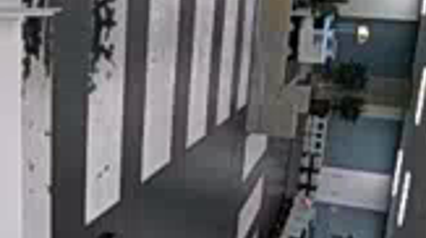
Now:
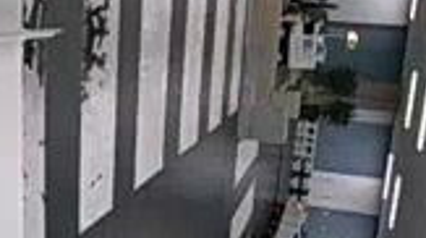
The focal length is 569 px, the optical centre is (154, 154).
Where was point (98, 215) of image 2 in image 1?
[104, 207]
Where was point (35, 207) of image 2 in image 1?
[40, 198]
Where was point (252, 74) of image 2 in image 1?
[261, 67]
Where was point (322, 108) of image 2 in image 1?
[332, 103]
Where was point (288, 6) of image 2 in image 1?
[299, 0]
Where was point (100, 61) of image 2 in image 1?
[107, 52]
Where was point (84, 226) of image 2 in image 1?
[91, 217]
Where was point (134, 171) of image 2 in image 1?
[141, 163]
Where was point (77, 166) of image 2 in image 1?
[83, 157]
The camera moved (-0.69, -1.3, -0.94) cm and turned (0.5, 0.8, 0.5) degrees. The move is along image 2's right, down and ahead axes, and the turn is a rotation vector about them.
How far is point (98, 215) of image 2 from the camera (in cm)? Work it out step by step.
In image 1: (104, 207)
Lens distortion: small
With the camera's turn undone = (104, 207) rotated by (-0.5, -0.8, -0.5) degrees = (96, 213)
Parallax in x = 96 - 98 = -2 px, too small to triangulate
Depth ≈ 283.4 cm
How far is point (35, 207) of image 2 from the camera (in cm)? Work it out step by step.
In image 1: (40, 198)
Lens distortion: small
With the camera's turn undone = (40, 198) rotated by (-0.5, -0.8, -0.5) degrees = (32, 204)
Parallax in x = 32 - 35 = -3 px, too small to triangulate
Depth ≈ 221.2 cm
